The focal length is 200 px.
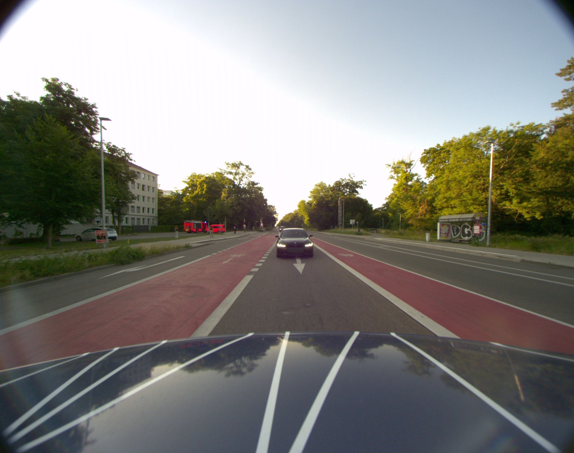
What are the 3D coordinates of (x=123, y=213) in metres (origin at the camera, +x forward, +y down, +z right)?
(37.62, -2.43, -29.85)

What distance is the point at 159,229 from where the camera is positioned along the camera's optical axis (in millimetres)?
51924

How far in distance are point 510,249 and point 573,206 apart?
102 ft

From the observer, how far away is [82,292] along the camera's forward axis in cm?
575

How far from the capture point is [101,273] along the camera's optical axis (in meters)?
8.05

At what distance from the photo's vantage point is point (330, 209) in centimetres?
7470

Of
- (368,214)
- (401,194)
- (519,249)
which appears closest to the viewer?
(519,249)

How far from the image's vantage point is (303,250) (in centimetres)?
973

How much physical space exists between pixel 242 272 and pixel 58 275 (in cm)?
627

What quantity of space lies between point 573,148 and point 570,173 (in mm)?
6548

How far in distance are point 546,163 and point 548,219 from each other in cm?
835

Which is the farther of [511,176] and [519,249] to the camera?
[511,176]

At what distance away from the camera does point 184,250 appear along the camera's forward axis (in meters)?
14.8

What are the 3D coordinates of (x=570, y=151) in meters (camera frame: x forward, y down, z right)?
(29.49, -10.79, 40.93)

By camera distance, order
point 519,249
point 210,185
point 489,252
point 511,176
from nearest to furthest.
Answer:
point 489,252, point 519,249, point 511,176, point 210,185

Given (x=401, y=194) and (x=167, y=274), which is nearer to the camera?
(x=167, y=274)

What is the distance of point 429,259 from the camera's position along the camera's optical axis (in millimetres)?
11008

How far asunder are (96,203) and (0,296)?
1177 cm

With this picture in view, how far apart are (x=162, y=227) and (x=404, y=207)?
5715 cm

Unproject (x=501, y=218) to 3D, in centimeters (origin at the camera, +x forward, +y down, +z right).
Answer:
(4562, -166, 4800)

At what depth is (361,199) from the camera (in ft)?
233

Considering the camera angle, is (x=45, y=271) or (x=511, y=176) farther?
(x=511, y=176)

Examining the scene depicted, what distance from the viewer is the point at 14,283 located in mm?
5913
